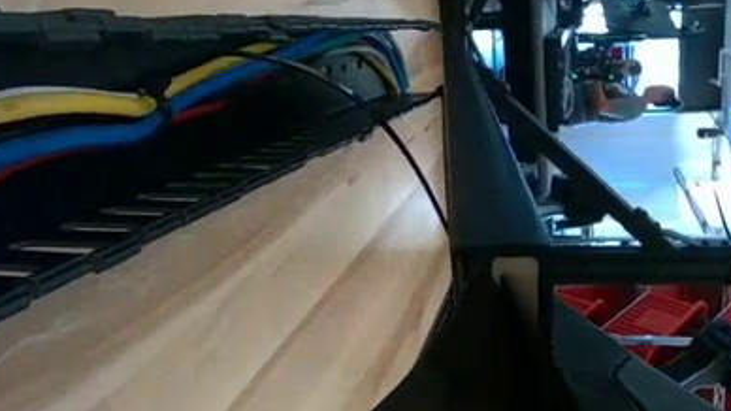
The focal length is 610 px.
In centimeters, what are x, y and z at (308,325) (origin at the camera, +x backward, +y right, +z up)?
(-33.0, -2.9, -6.3)

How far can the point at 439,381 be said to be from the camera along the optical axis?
0.066m

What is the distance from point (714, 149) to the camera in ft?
12.746

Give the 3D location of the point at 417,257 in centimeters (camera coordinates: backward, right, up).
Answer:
(-53.2, 4.6, -4.5)

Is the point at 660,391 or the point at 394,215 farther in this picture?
the point at 394,215

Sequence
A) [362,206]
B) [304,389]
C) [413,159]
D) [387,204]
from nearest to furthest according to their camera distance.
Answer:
[304,389]
[362,206]
[387,204]
[413,159]

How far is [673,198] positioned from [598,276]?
372.3 cm

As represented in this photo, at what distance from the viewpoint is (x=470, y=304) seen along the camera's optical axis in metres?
0.089

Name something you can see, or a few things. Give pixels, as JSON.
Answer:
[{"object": "cables", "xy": [63, 138]}]

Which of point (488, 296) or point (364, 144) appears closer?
point (488, 296)

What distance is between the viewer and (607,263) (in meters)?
0.631

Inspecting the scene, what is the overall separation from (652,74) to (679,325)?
8.195 ft

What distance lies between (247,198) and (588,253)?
1.553 ft

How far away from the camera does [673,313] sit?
1946mm

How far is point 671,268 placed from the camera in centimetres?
61.1

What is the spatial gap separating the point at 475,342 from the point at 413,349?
452 mm

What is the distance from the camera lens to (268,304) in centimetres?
29.0

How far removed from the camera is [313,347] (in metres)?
0.335
